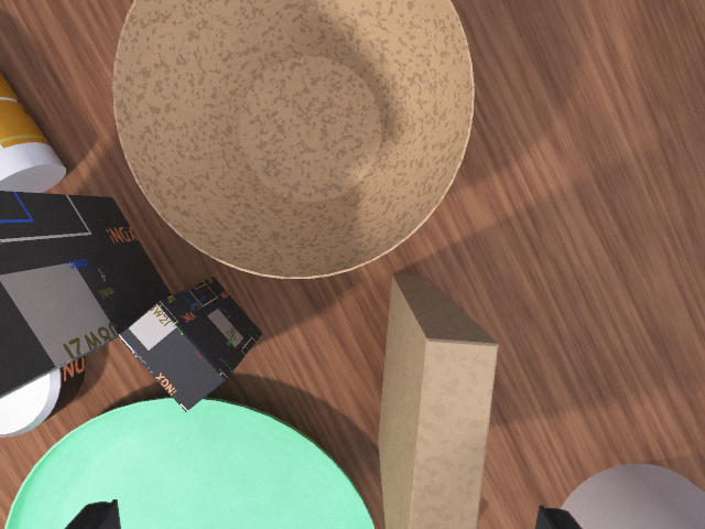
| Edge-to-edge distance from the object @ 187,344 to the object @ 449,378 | 8.6 cm |
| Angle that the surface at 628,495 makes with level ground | 87 degrees |
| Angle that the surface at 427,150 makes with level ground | 63 degrees |
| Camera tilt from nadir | 7 degrees |
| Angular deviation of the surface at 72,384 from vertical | 0 degrees |
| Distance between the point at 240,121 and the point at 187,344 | 14.9 cm |
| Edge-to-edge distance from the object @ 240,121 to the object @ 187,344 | 3.2 cm |
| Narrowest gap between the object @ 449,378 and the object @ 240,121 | 2.3 cm |
